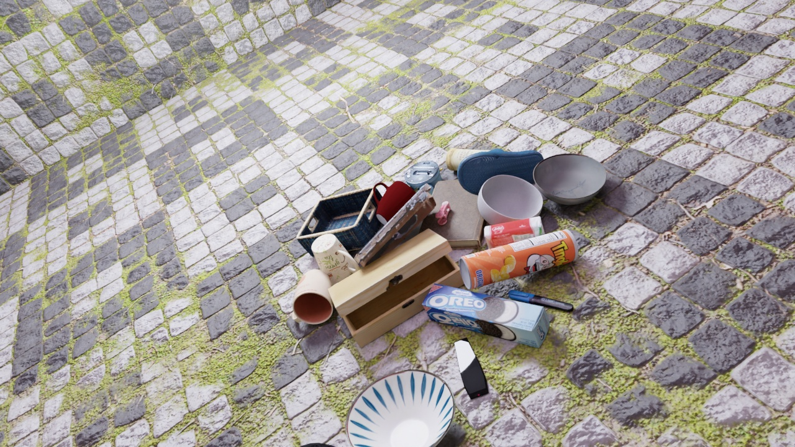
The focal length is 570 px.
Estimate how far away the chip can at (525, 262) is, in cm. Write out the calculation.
Edges: (461, 274), (577, 242)
Actual span across the view: about 22.4 cm
Span in pixels = sqrt((577 - 461)^2 + (274 - 242)^2) = 120 px
Depth = focal length * actual span / span in pixels = 570 * 22.4 / 120 = 106.4 cm
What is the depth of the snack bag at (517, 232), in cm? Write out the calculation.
Edges: (484, 238), (542, 223)
Actual span across the view: about 11.7 cm
Span in pixels = sqrt((542 - 484)^2 + (238 - 223)^2) = 60 px
Depth = focal length * actual span / span in pixels = 570 * 11.7 / 60 = 111.2 cm
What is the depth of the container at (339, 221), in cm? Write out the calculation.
Edges: (296, 237), (377, 218)
Actual span across the view: about 19.9 cm
Span in pixels = sqrt((377 - 296)^2 + (237 - 218)^2) = 83 px
Depth = focal length * actual span / span in pixels = 570 * 19.9 / 83 = 136.7 cm
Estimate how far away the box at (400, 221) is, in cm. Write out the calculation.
Edges: (358, 264), (432, 189)
Actual span across the view: about 22.3 cm
Span in pixels = sqrt((432 - 358)^2 + (264 - 189)^2) = 105 px
Depth = focal length * actual span / span in pixels = 570 * 22.3 / 105 = 121.1 cm
